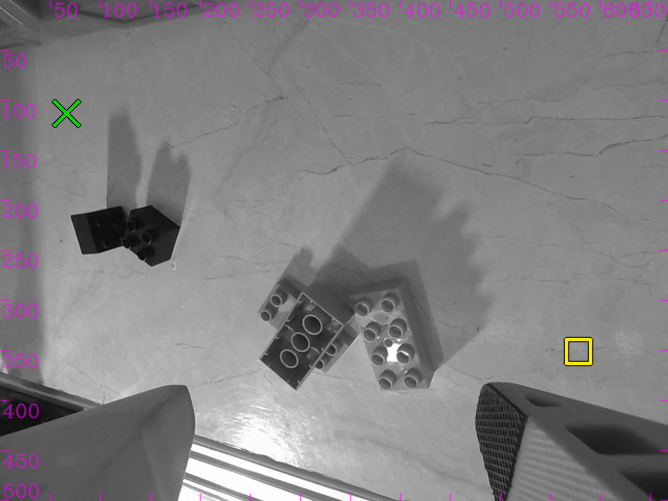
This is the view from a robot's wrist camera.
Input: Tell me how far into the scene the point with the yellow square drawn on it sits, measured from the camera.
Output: 0.216 m or so.
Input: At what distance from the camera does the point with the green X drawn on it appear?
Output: It's roughly 0.327 m from the lens.
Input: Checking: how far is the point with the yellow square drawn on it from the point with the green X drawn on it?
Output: About 0.396 m.
